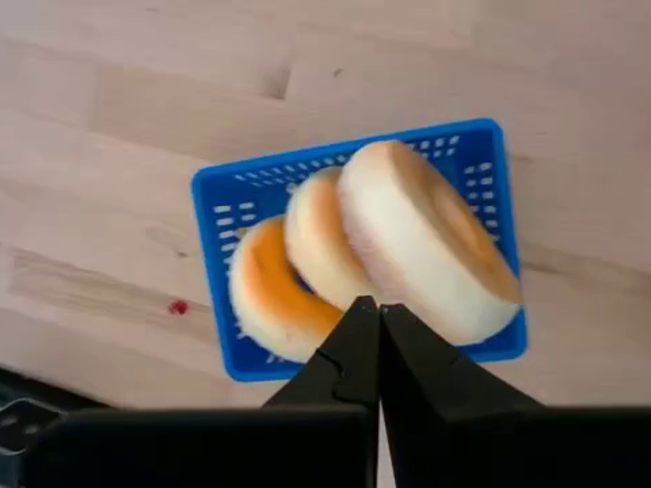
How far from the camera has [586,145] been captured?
0.240m

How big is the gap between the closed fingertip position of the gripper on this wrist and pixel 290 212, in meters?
0.108

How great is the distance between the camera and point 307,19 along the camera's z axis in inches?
10.24

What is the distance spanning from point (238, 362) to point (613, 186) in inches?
8.93

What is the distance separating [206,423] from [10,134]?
1.168 ft

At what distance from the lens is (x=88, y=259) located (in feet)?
1.014

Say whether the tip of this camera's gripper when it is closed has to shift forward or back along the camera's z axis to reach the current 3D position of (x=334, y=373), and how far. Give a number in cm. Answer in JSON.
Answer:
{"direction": "back", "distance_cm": 4.2}

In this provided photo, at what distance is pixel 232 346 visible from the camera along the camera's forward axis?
0.762 feet

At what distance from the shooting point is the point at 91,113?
11.59 inches

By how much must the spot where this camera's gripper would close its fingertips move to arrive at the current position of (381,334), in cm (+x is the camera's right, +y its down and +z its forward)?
(-0.3, -0.1, -2.3)

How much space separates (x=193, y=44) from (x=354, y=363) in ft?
0.868

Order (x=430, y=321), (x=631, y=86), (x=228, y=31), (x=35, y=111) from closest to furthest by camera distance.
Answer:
(x=430, y=321), (x=631, y=86), (x=228, y=31), (x=35, y=111)

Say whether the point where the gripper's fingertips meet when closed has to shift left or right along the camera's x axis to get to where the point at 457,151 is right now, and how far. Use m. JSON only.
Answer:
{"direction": "right", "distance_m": 0.049}

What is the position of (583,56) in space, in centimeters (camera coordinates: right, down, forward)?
(14.1, -10.2, 23.4)

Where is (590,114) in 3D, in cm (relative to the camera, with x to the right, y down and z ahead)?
(14.6, -7.1, 23.7)

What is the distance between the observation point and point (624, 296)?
245mm

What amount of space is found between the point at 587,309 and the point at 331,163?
0.172 metres

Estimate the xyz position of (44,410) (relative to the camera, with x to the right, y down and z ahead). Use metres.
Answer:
(-0.196, 0.116, 0.311)

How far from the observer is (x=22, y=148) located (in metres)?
0.308

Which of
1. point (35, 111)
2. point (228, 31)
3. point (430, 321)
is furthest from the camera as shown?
point (35, 111)

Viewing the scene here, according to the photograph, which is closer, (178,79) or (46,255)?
(178,79)

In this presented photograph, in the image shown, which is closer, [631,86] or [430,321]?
[430,321]

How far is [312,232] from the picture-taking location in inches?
7.73

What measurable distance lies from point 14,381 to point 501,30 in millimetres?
405

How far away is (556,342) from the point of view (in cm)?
25.6

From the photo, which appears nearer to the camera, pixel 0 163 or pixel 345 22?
pixel 345 22

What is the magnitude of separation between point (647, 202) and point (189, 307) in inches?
11.20
